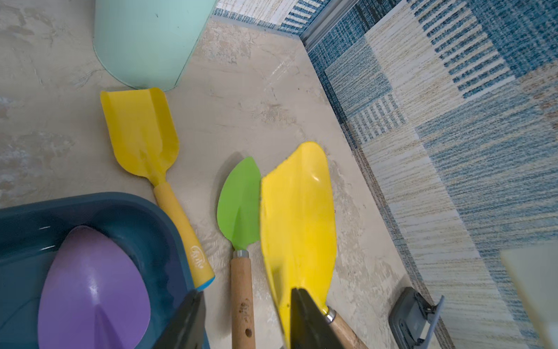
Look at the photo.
**Less than 5 inches from the camera: is that where point (228,220) is?**
Nope.

**How far into the scene is point (235,130), counting from the camera?**
13.1 inches.

**what depth is point (128,318) at**
7.0 inches.

